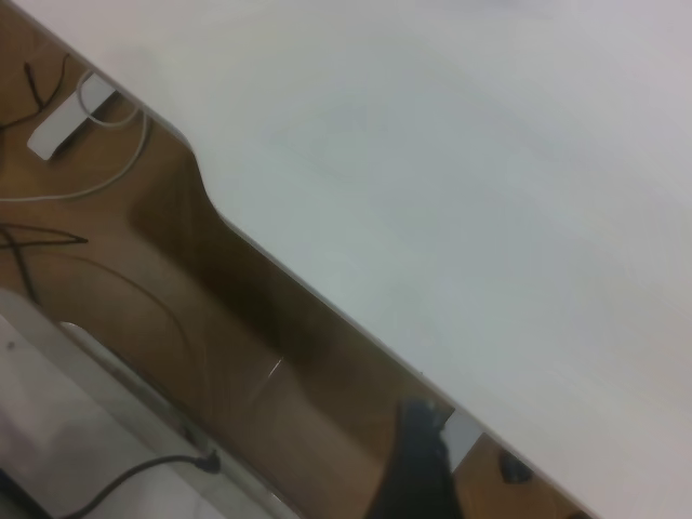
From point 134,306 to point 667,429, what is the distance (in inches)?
40.32

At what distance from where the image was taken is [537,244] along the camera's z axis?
0.392 meters

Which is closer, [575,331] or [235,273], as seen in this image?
[575,331]

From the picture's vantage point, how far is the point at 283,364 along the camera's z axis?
46.63 inches

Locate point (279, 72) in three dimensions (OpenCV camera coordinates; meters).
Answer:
(-0.039, -0.123, 0.421)

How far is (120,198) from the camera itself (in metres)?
1.280

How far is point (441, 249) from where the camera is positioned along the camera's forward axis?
1.280ft

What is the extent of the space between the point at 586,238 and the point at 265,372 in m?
0.864

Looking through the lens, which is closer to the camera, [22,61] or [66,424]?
[66,424]

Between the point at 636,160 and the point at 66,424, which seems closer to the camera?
the point at 636,160

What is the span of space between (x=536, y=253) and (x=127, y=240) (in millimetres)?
1013

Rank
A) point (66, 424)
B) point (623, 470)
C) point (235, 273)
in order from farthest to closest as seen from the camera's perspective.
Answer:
point (235, 273) → point (66, 424) → point (623, 470)

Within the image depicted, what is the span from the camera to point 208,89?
1.373ft

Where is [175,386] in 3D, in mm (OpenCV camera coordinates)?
(-294, 217, 1181)

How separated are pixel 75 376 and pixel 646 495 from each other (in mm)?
585

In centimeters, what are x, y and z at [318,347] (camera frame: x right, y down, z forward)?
(-3.9, 15.0, 118.9)

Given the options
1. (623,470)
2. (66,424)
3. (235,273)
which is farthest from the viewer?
(235,273)

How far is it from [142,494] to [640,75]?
0.592 meters

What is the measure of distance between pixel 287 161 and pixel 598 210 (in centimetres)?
19.0

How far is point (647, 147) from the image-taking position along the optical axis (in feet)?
1.333

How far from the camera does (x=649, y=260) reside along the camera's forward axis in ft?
1.276

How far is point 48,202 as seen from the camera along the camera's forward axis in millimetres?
1283

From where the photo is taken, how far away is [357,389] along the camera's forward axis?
1168 mm
